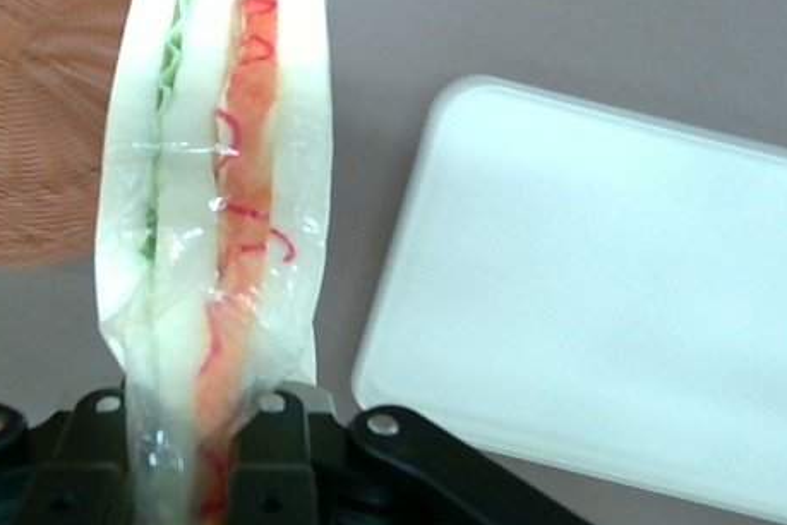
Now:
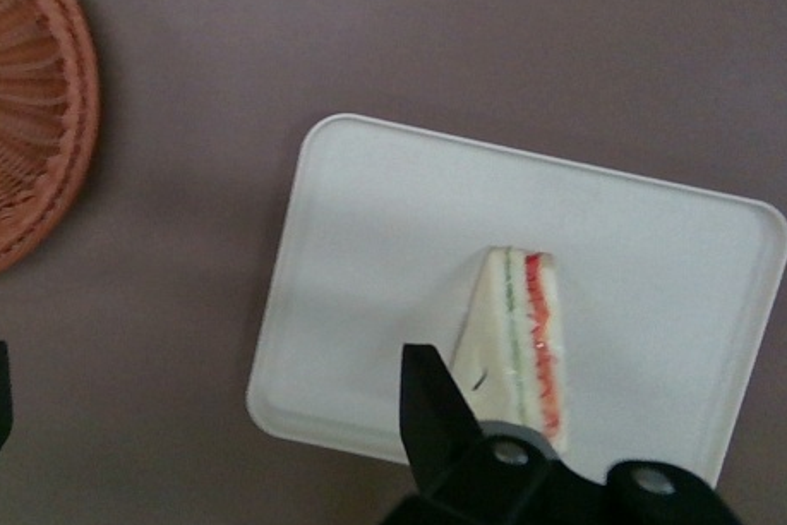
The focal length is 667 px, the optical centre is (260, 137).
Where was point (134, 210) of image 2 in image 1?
hidden
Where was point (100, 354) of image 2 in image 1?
hidden
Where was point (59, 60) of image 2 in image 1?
hidden
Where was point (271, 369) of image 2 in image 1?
[382, 357]
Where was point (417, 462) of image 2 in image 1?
on the gripper
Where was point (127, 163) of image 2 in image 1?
hidden
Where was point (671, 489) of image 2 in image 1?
on the gripper
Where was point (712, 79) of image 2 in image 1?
out of view
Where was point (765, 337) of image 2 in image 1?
out of view
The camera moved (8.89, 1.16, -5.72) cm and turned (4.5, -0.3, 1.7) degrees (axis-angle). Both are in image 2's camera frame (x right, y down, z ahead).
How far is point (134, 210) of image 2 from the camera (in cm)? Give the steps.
Same point in image 1: hidden, so can't triangulate
Depth by eye ≈ 52.4 cm
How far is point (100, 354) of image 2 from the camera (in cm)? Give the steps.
Same point in image 1: hidden, so can't triangulate
Depth by eye ≈ 53.8 cm
